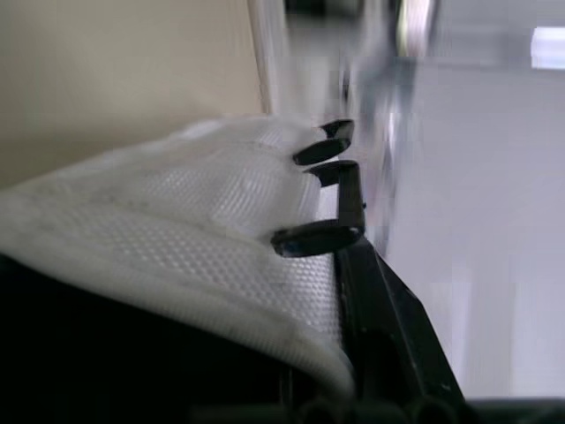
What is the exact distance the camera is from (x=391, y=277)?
2.63 inches

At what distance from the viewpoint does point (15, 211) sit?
0.07 metres

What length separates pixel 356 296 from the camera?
61 millimetres

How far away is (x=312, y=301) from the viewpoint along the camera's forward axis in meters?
0.06

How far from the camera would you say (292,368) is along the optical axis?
0.06m

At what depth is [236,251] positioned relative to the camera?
63 mm

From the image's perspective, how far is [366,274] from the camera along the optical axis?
6.4 cm

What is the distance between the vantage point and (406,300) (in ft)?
0.21
